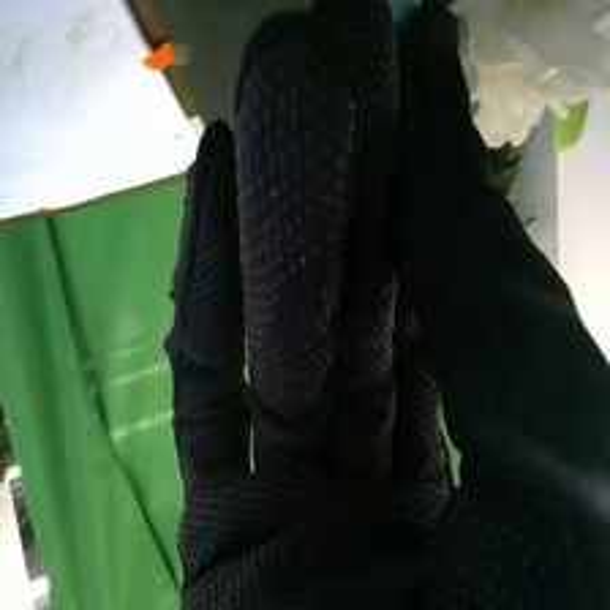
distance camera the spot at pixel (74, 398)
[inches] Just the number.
44.0
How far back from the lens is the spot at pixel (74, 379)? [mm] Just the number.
1114
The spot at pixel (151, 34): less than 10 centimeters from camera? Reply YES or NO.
NO
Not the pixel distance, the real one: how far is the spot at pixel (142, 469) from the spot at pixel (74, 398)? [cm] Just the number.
28.0
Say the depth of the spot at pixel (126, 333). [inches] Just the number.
45.1
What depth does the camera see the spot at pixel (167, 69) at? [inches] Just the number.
5.6
